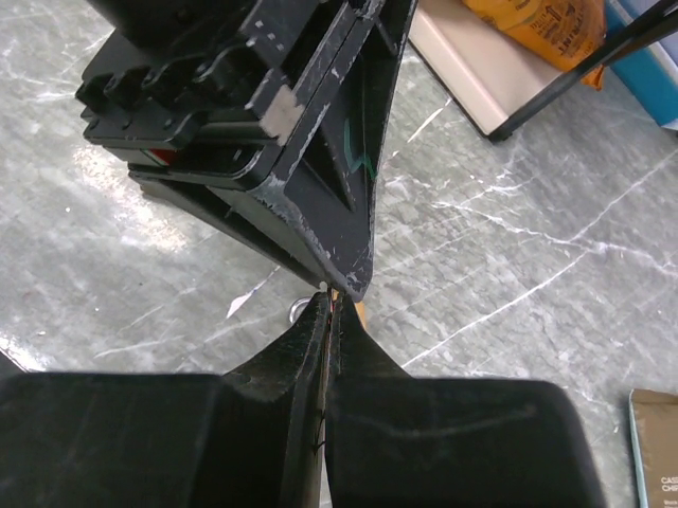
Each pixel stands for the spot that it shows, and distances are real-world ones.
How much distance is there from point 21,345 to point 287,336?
23.3 cm

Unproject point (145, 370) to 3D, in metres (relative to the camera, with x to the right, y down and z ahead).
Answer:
(-0.129, 0.077, 0.266)

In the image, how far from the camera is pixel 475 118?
417 mm

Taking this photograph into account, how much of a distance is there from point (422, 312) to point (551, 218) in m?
0.19

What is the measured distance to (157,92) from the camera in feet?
0.29

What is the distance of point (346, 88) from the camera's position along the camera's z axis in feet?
0.40

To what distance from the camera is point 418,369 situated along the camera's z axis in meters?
0.34

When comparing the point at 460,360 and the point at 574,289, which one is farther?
the point at 574,289

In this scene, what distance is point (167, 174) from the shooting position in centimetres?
10.3

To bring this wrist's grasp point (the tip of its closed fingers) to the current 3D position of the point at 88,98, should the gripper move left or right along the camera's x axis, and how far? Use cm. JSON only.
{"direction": "left", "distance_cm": 6.4}

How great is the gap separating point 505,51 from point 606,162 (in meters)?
0.19

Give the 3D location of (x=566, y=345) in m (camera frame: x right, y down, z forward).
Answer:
(0.212, 0.091, 0.400)

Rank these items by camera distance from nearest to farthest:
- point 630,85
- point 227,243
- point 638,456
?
point 227,243
point 638,456
point 630,85

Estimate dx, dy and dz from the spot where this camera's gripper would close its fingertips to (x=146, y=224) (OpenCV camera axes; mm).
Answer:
(-134, -37, 139)

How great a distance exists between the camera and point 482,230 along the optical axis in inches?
15.63

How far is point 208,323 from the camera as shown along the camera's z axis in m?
0.29

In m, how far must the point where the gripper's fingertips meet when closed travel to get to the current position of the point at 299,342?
0.05

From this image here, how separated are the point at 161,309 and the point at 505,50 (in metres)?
0.41

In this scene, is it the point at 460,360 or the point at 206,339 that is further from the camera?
the point at 460,360

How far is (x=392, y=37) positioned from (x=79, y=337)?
0.25 meters

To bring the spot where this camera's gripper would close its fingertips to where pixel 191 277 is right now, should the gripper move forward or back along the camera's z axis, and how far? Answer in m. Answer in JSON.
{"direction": "forward", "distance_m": 0.141}

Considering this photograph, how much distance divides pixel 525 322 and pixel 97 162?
37.8cm

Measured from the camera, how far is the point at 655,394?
0.40 meters

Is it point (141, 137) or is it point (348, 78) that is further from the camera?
point (348, 78)

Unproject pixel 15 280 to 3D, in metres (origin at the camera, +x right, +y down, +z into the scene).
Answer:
(-0.203, 0.018, 0.253)

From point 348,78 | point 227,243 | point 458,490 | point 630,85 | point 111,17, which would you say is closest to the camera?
point 458,490

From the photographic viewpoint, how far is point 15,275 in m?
0.25
